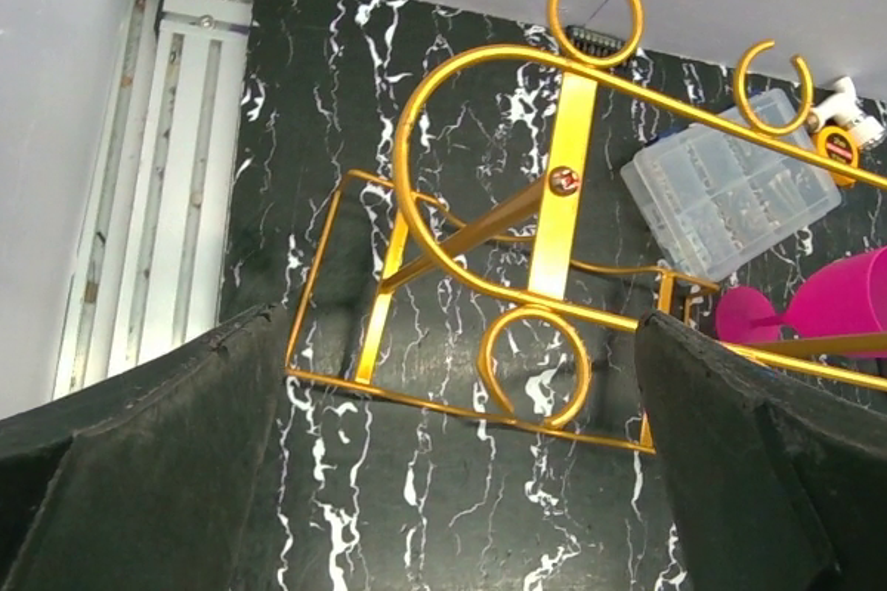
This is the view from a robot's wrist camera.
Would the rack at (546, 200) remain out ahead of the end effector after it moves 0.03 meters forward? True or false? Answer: true
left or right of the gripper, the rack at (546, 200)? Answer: right
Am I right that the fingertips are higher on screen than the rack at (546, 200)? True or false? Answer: false
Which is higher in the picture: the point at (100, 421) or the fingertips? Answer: the fingertips
